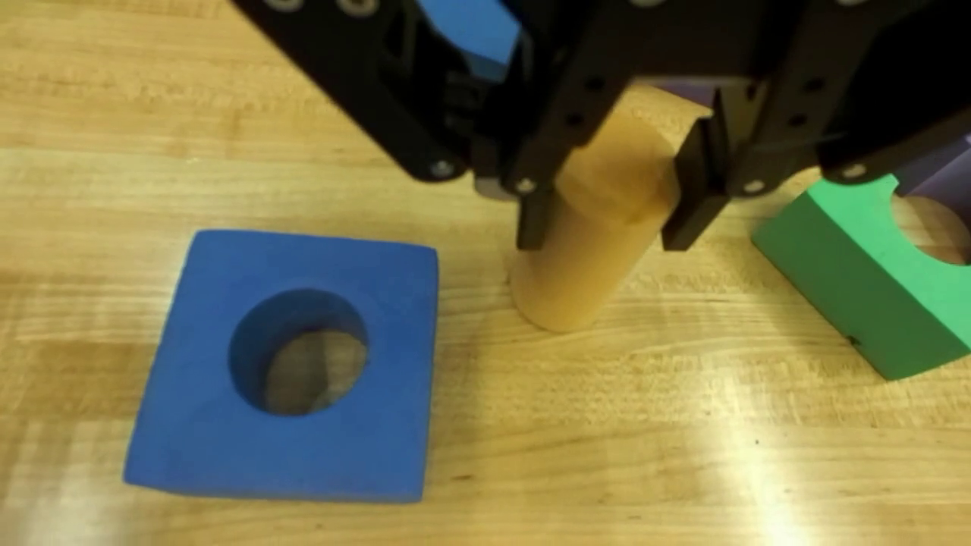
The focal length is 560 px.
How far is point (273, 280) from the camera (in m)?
0.167
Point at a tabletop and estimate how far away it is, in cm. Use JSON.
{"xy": [485, 425], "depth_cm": 19.1}
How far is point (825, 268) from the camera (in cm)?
21.9
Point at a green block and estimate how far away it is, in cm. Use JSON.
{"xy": [865, 274], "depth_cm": 20.6}
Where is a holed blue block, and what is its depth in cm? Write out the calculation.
Pixel: (292, 444)
Edges: (155, 357), (431, 379)
Span in the image = sqrt((431 - 155)**2 + (379 - 357)**2) = 277 px
True span ~ 7.5 cm
Distance from the camera = focal length * true span / span in the image = 560 * 7.5 / 277 = 15.2 cm
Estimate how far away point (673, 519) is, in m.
0.183
